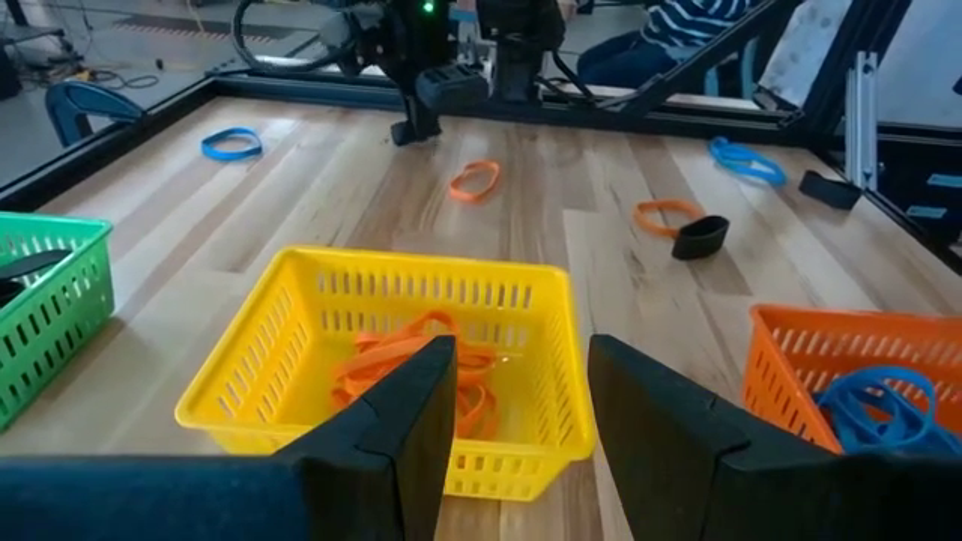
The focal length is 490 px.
right of the claw: the yellow basket at x=332, y=293? Write 1 for yes and 0 for no.

0

What forward distance along the gripper's axis separates the fingertips from the orange basket at x=813, y=344 (centimeters)?

Roughly 12.6cm ahead of the tips.

Determine if the orange basket at x=813, y=344 is positioned left of the end effector. Write 1 for yes and 0 for no.

0

Tool tip moves 30cm along its heading. Still short of the yellow basket at x=332, y=293 afterwards? Write 1 for yes and 0 for no.

0

Distance from the jaw tips to the green basket at x=54, y=316 along the approach axis (centimeters)?

Approx. 11.9cm.

